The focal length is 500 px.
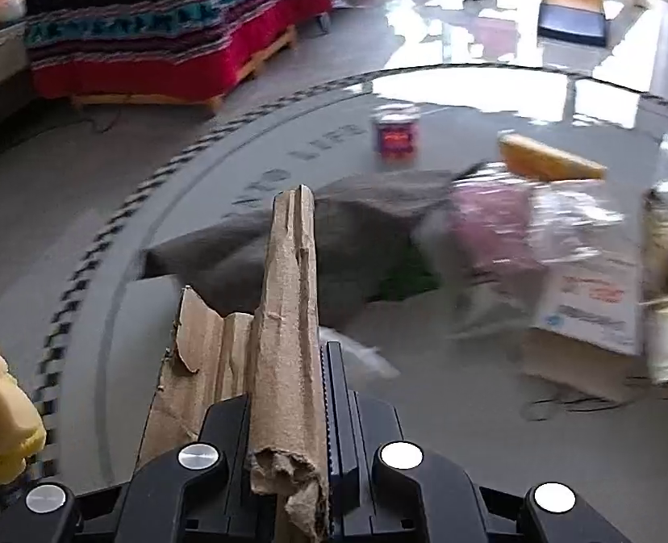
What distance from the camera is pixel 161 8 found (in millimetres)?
1241

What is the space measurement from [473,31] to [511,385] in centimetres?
214.8

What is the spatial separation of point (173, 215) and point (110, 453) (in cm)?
23.6

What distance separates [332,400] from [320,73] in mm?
1785

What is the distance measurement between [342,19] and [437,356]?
2.307 m

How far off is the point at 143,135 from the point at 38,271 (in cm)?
63.8

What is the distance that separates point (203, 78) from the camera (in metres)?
1.392

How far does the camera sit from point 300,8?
5.839ft

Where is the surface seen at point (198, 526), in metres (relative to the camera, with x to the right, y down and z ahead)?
(-0.021, 0.041, 0.069)

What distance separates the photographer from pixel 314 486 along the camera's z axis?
76 millimetres

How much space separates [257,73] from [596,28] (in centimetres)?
156.4

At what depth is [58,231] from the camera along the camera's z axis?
1167 millimetres

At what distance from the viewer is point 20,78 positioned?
59.46 inches

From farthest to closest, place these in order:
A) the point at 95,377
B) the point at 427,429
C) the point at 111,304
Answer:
the point at 111,304, the point at 95,377, the point at 427,429

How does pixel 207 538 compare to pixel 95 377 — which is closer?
pixel 207 538

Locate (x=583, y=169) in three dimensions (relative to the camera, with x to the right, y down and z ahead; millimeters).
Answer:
(191, -74, 337)

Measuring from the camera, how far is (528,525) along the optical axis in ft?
0.219

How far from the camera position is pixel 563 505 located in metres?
0.067

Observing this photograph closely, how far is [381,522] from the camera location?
7.1cm

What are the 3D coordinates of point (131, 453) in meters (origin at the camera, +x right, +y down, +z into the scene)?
(-0.118, 0.110, 0.263)

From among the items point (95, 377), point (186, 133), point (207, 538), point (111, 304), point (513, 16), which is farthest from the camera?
point (513, 16)

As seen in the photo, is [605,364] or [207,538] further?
[605,364]

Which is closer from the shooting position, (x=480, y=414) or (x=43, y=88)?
(x=480, y=414)
